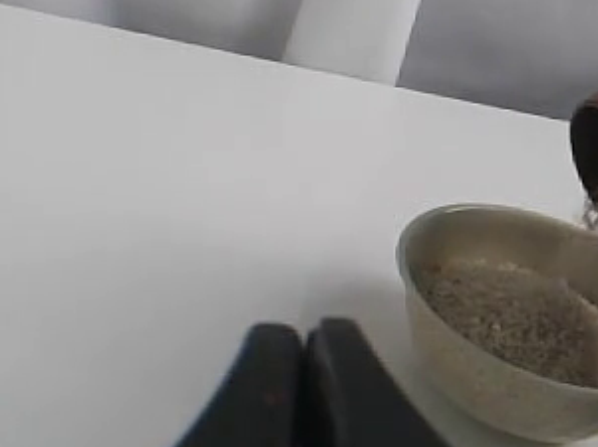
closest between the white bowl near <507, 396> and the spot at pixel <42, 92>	the white bowl near <507, 396>
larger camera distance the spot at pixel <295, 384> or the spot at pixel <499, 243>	the spot at pixel <499, 243>
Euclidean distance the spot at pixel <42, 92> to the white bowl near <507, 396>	13.4 inches
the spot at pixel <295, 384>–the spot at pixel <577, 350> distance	14.0 inches
